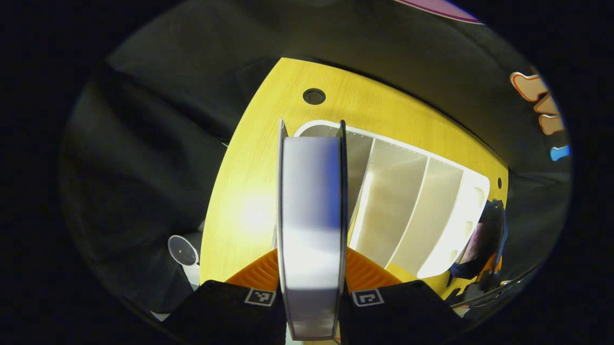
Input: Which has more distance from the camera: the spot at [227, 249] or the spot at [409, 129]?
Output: the spot at [409, 129]
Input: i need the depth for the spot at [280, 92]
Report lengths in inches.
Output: ~14.6 in
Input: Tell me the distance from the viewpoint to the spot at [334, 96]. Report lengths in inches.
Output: ~15.0 in
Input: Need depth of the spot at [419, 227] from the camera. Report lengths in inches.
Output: ~9.6 in
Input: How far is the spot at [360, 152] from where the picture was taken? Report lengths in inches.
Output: ~7.6 in
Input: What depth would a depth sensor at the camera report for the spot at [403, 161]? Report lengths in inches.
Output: ~8.7 in
